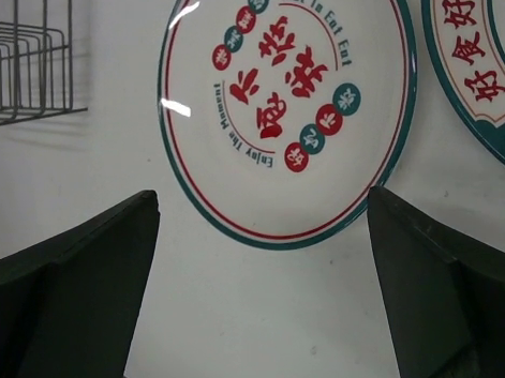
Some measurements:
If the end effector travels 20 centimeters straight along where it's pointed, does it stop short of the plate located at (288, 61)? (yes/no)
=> No.
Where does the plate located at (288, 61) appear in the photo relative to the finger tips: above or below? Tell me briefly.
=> In the photo, the plate located at (288, 61) is above the finger tips.
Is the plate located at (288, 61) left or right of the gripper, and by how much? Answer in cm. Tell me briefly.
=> Maybe 1.3 centimeters right.
